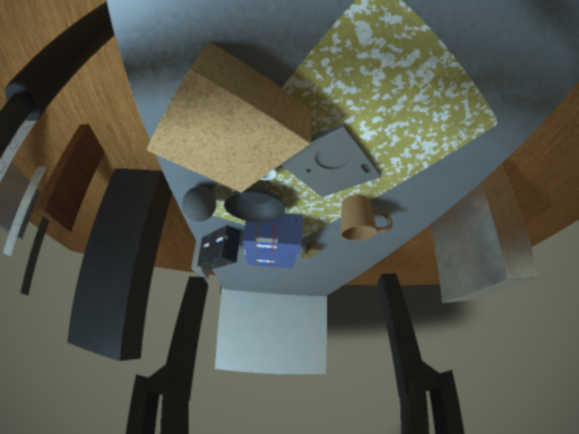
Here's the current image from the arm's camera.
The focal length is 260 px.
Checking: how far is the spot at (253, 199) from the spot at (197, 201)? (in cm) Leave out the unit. 11.7
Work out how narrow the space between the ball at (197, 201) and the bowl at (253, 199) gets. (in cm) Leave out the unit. 1.4
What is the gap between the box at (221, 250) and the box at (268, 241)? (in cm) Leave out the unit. 2.0
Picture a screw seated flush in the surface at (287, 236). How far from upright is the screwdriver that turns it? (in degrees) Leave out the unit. 90
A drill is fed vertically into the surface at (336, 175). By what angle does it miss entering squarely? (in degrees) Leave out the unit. 0
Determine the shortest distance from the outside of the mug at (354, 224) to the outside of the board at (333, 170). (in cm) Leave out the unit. 3.7
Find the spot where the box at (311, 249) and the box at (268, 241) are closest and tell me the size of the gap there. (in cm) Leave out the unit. 4.3
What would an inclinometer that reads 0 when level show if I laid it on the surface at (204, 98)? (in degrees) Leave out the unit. 0
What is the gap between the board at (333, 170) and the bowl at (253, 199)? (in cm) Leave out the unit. 5.2
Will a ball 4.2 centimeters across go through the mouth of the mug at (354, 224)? Yes
